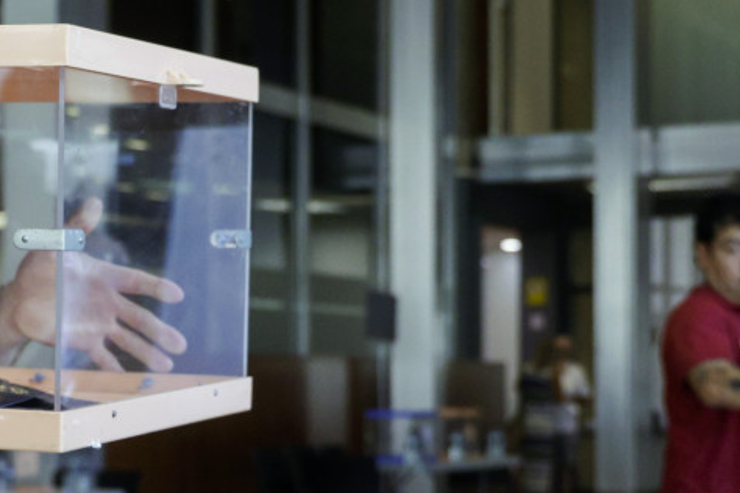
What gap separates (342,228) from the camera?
13.9m

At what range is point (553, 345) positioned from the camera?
1653 cm

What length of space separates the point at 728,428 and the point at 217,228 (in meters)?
3.17

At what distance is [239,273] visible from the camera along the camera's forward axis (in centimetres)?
163

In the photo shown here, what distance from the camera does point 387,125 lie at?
14267mm

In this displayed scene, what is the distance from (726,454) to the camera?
4565 millimetres

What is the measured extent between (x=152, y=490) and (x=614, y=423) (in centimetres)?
608

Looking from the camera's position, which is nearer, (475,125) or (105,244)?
(105,244)

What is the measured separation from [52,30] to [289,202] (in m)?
12.0

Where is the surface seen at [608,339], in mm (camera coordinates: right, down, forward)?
(2143, 847, 15865)

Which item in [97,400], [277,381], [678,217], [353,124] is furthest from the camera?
[678,217]

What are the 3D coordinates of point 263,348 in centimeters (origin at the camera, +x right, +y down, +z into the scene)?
(-76, 73, 1227)

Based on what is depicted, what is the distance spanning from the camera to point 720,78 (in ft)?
54.3

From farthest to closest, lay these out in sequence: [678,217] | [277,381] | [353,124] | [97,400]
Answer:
[678,217] → [353,124] → [277,381] → [97,400]

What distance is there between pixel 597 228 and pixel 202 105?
561 inches

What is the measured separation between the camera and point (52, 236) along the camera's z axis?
1343 millimetres

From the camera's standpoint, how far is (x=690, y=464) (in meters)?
4.60

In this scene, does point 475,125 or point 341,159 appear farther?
point 475,125

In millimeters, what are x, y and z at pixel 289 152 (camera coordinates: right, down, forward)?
(-623, -729, 13318)

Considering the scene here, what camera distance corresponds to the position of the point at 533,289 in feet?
59.5

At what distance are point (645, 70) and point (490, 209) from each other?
2.08 m

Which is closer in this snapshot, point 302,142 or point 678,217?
point 302,142

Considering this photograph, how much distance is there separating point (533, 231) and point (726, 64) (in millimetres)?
2691
